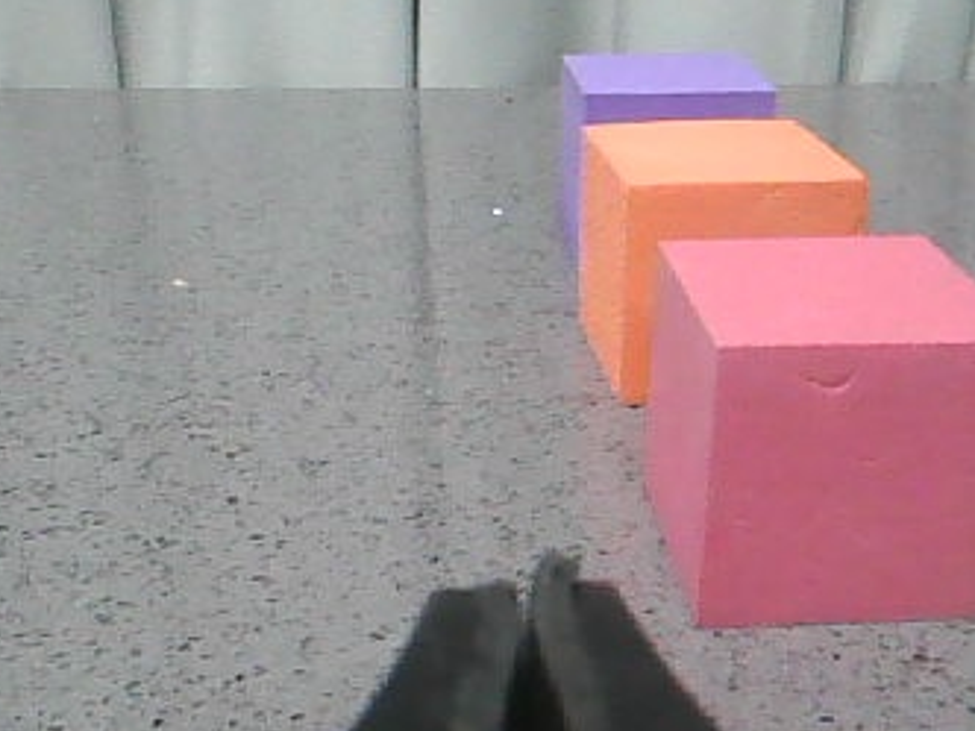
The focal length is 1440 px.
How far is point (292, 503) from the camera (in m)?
0.328
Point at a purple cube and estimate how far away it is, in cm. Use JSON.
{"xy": [606, 86], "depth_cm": 45.2}
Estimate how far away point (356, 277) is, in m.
0.466
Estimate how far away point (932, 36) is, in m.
0.718
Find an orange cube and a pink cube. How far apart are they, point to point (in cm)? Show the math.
Orange cube: at (715, 177), depth ≈ 36.0 cm
Pink cube: at (841, 380), depth ≈ 26.4 cm
Offset across the image ≈ 4.9 cm
Depth offset = 36.0 − 26.4 = 9.6 cm
Straight-line distance = √(offset across the image² + depth offset²) = √(4.9² + 9.6²) = 10.8 cm
